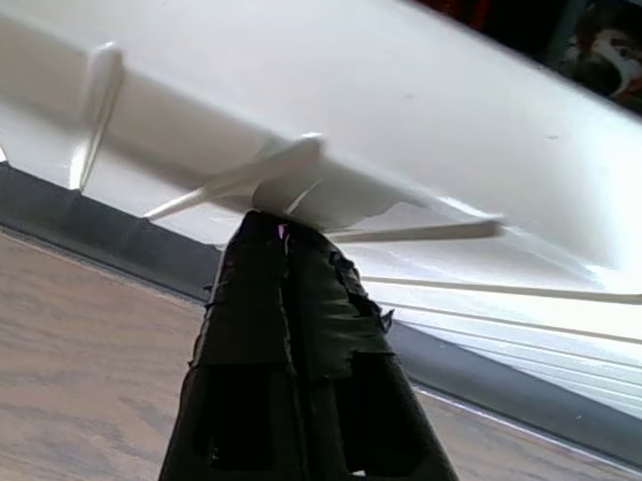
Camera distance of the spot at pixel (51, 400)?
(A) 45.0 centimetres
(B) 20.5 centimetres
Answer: (A)
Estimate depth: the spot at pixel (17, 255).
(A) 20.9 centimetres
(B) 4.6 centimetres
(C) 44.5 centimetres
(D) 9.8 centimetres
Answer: (C)
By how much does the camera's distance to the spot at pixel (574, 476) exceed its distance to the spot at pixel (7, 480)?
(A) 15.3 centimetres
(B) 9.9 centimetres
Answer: (A)
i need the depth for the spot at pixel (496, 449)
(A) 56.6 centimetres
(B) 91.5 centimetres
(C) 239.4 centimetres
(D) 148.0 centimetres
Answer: (A)
